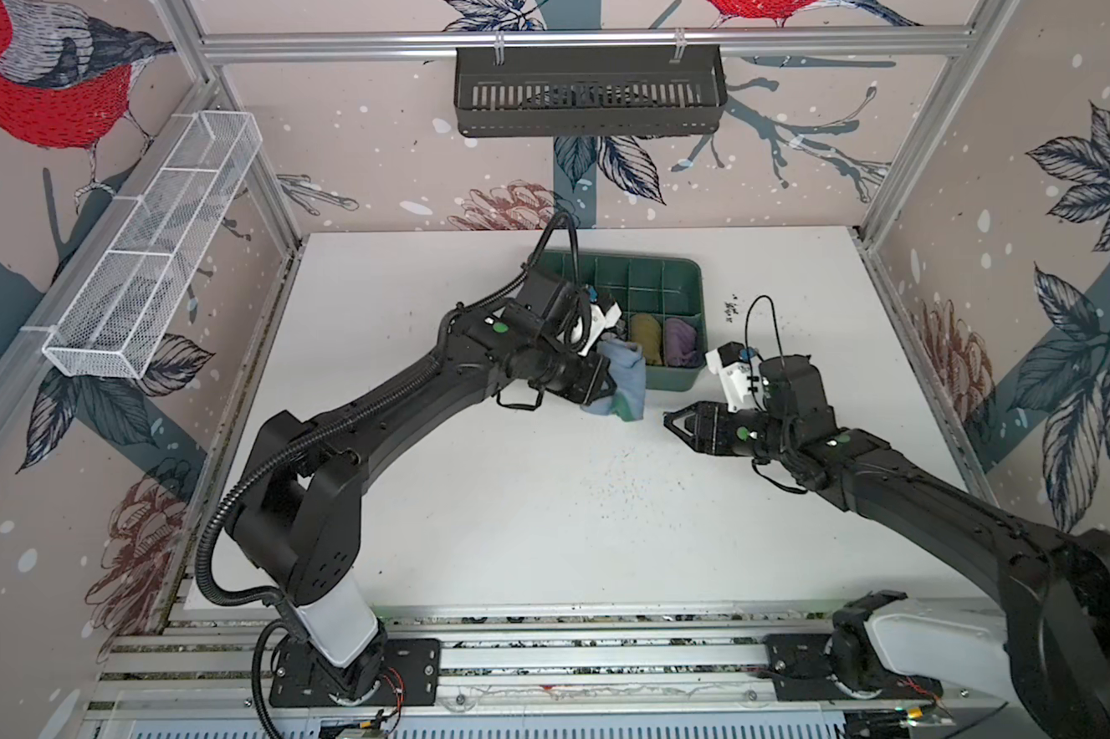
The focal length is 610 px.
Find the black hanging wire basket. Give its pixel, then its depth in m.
(533, 90), 1.075 m
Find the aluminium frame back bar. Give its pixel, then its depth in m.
(958, 47), 0.936 m
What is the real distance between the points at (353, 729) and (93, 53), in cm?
88.7
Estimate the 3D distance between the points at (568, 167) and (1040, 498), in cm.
88.5
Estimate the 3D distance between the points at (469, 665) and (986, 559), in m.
0.588
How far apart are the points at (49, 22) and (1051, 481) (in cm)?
137.2
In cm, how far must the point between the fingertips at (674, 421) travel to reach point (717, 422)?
10.9
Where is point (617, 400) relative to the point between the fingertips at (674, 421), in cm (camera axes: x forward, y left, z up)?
-5.4, 8.7, 4.0
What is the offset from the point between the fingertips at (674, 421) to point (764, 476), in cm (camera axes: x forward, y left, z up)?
-10.9, -8.8, -4.4
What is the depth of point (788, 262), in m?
1.193
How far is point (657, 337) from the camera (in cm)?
99.2
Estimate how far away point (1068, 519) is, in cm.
78.9
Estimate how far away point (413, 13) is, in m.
0.933
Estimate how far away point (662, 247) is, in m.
1.217
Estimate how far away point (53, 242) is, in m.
0.701
